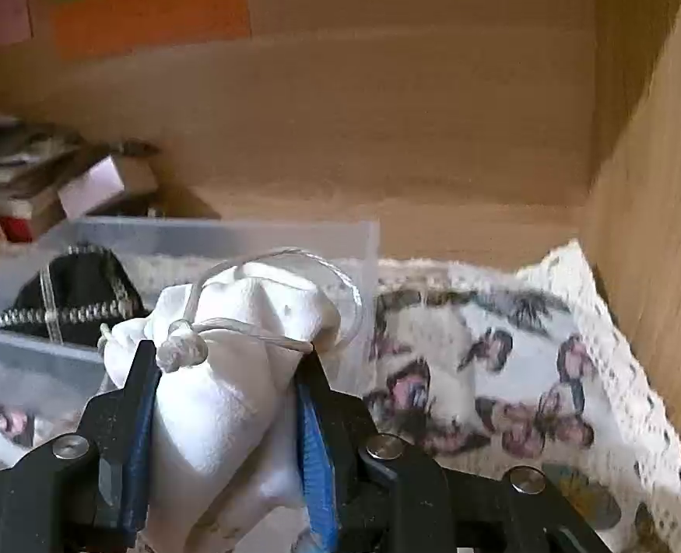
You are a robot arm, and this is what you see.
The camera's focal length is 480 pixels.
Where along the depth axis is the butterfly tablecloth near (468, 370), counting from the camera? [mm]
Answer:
286 mm
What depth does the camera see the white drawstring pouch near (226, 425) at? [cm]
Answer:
8.9 cm
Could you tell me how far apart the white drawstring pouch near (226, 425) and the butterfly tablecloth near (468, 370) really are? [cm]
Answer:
22.4 cm
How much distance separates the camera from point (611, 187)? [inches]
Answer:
13.0 in
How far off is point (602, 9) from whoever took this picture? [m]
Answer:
0.298 m
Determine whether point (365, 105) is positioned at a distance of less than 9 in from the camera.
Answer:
no
